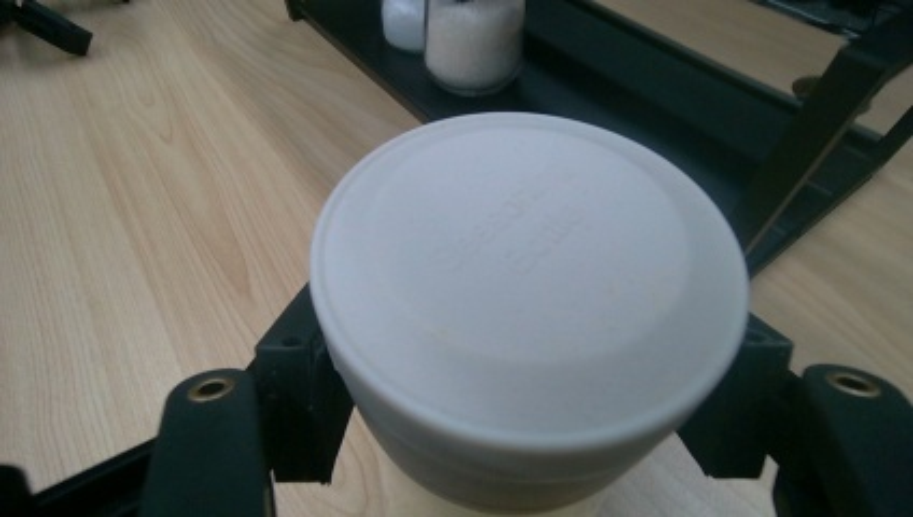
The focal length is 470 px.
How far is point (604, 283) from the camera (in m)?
0.07
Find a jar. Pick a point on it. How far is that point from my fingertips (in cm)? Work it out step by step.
Where the fingertips would meet: at (492, 286), depth: about 11.2 cm
Jar: at (528, 291), depth: about 6.6 cm
Ahead = object depth - fingertip depth = 6.6 - 11.2 = -4.6 cm
Right of the fingertips: about 0.2 cm
Down from the fingertips: about -0.2 cm
Total distance = sqrt(ahead^2 + right^2 + down^2) = sqrt((-4.6)^2 + 0.2^2 + (-0.2)^2) = 4.6 cm
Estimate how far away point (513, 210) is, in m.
0.07
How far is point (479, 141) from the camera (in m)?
0.09
